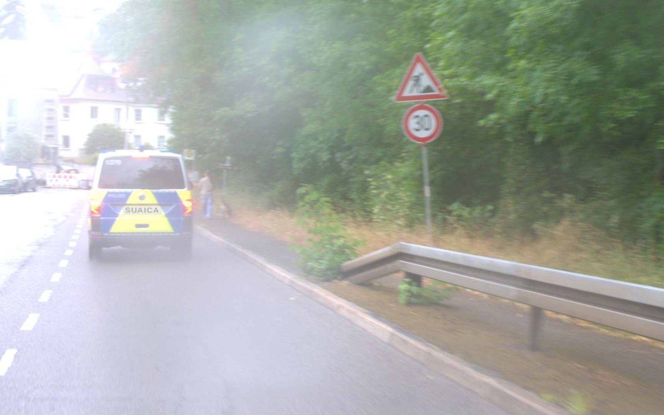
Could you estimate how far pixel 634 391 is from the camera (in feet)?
27.4

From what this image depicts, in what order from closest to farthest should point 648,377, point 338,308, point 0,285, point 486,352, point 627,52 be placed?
point 648,377 < point 486,352 < point 627,52 < point 338,308 < point 0,285

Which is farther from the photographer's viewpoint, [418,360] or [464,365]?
[418,360]

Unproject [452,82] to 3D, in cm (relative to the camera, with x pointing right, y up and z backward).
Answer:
(200, 206, -2180)

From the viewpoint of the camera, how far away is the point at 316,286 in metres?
16.8

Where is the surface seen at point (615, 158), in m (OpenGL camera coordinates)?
(3.89, 0.67, -17.97)

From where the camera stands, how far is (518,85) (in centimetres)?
1411

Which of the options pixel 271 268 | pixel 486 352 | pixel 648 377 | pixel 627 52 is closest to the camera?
pixel 648 377

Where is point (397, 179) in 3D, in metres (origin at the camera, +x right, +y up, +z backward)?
(1.24, 0.53, -24.70)

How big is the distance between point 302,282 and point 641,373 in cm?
869

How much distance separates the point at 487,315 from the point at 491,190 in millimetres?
8951

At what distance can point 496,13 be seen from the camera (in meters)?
16.6

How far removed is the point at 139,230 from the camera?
22409 mm

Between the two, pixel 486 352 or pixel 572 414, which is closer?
pixel 572 414

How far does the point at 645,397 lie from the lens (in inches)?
321

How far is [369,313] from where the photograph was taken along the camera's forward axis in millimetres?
13409

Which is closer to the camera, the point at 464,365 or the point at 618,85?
the point at 464,365

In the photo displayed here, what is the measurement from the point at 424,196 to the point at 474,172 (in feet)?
7.09

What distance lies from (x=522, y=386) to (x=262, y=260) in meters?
14.4

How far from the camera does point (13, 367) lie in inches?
414

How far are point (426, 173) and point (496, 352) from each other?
11.7 meters

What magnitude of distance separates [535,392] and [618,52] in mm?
6312

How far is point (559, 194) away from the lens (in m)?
19.8
